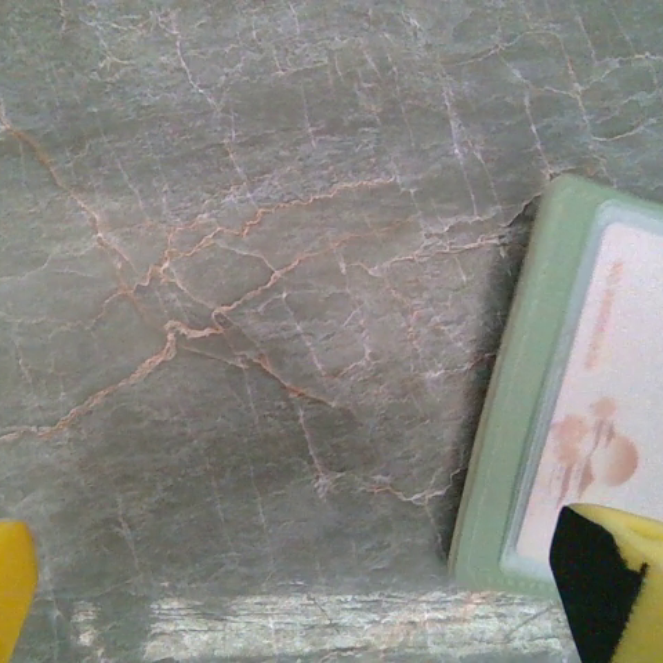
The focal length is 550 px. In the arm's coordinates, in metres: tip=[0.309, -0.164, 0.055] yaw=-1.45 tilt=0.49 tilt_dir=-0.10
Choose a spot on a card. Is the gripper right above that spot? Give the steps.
Card: pixel (644, 401)
Spot straight below the gripper: (273, 474)
Offset right in the image ~ 0.093 m
Offset up in the image ~ 0.017 m
Image right, in the arm's axes = (cos(yaw), sin(yaw)) = (cos(-1.45), sin(-1.45)) = (0.121, -0.993)
Image up, in the arm's axes = (-sin(yaw), cos(yaw)) = (0.993, 0.121)
Move = offset right * image right + offset up * image up = 0.093 * (0.121, -0.993) + 0.017 * (0.993, 0.121) = (0.028, -0.090) m
New position = tip + move = (0.309, -0.164) + (0.028, -0.090) = (0.337, -0.254) m
Length of the move = sqrt(0.028**2 + (-0.090)**2) = 0.094 m
Lined up (within 0.02 m)? 0.094 >= 0.02, so no
